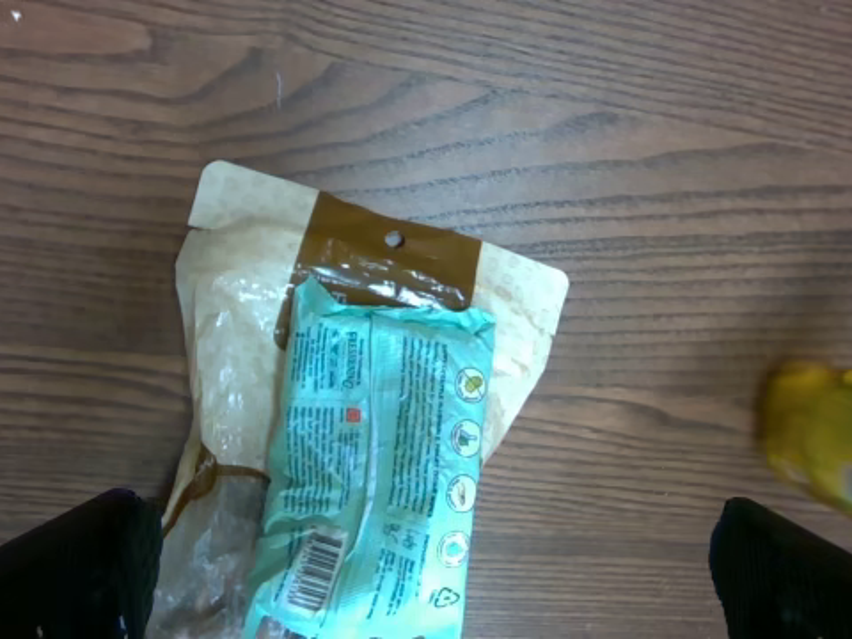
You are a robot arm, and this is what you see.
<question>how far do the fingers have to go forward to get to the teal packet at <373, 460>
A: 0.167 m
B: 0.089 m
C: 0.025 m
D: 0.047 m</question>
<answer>B: 0.089 m</answer>
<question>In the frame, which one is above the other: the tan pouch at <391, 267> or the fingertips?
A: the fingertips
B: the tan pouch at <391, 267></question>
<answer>B: the tan pouch at <391, 267></answer>
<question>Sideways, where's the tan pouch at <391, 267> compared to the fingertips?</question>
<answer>left 0.013 m</answer>
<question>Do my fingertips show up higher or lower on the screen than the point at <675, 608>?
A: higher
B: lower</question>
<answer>A: higher</answer>
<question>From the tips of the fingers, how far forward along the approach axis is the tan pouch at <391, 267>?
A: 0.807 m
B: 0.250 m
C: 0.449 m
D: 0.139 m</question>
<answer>D: 0.139 m</answer>
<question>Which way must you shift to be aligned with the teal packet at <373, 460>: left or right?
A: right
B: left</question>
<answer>B: left</answer>
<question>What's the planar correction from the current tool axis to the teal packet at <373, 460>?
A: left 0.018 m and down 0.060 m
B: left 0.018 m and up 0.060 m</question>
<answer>A: left 0.018 m and down 0.060 m</answer>
